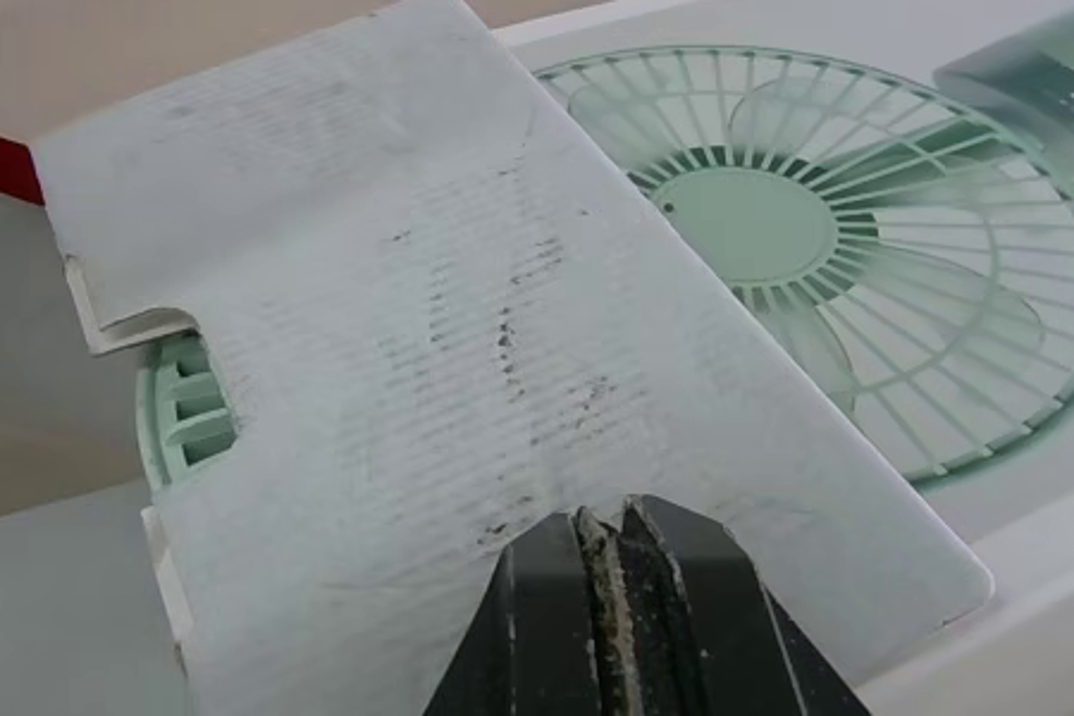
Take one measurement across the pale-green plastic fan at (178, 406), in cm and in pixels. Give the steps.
Actual size ≈ 1.2 cm
Edge pixels: (136, 424), (220, 390)
Apparent size = √((220 - 136)² + (424 - 390)²) = 91 px
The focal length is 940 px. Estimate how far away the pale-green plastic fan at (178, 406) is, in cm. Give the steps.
Distance = focal length · actual size / apparent size = 940 · 1.2 / 91 = 12.4 cm
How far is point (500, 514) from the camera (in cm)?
10.9
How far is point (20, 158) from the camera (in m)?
0.165
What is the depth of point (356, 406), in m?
0.119
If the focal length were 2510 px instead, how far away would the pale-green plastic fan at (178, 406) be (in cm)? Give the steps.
Distance = focal length · actual size / apparent size = 2510 · 1.2 / 91 = 33.1 cm
